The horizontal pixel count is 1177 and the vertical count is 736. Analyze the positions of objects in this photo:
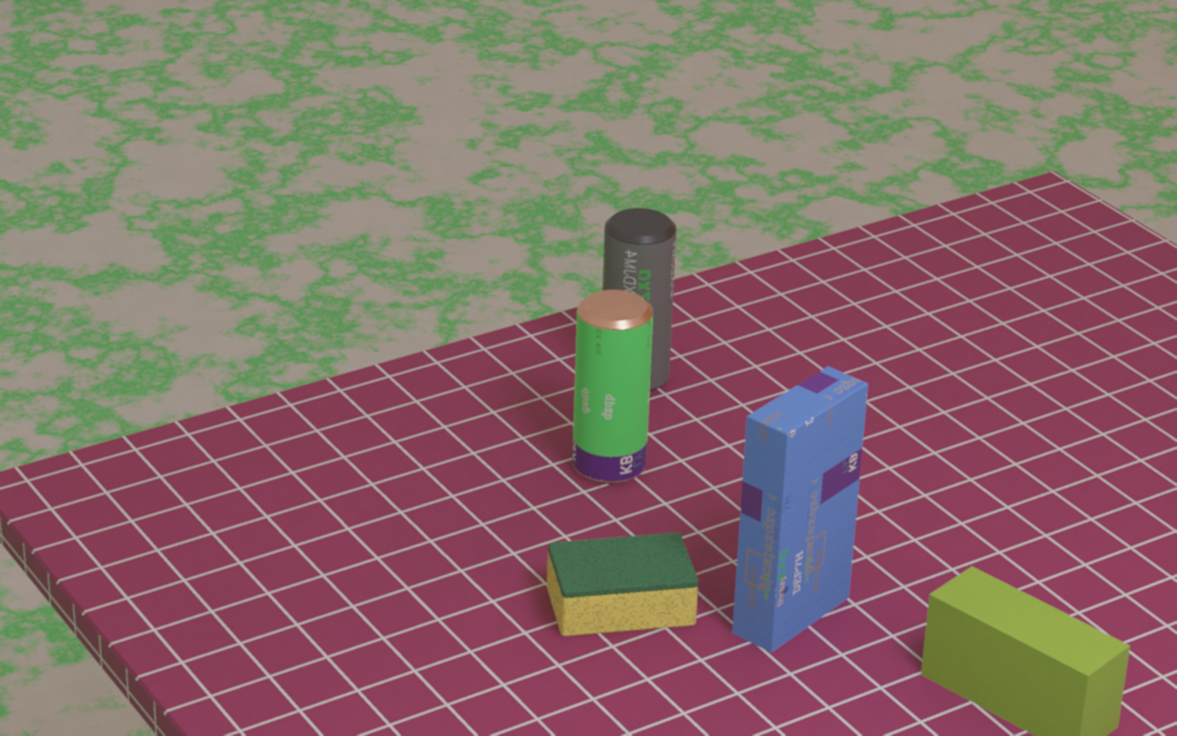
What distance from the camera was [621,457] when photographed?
208.6 centimetres

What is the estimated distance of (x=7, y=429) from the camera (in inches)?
131.38

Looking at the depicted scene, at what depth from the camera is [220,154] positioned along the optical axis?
3.954m

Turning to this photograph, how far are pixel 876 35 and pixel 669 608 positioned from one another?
252.8cm

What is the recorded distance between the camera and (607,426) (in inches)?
81.58

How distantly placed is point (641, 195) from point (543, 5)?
63.1 centimetres

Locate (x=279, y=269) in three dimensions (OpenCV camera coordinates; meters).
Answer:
(-0.388, -0.124, 3.681)

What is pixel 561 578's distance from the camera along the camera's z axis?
193.3cm

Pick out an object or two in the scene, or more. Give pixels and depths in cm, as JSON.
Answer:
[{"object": "box", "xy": [798, 507], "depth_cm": 188.8}, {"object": "block", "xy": [1022, 658], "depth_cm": 184.4}]

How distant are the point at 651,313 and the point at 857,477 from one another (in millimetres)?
208

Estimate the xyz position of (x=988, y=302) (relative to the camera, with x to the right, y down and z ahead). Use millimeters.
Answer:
(319, -53, 2350)

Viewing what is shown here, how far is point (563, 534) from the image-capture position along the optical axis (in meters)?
2.043

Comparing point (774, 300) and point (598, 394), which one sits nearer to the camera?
point (598, 394)

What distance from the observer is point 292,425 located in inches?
84.95

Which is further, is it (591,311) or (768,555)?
(591,311)

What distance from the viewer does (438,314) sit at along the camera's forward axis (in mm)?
3594

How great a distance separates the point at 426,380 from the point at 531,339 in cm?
10.2

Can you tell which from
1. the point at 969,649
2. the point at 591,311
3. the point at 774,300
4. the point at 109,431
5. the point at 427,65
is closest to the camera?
the point at 969,649
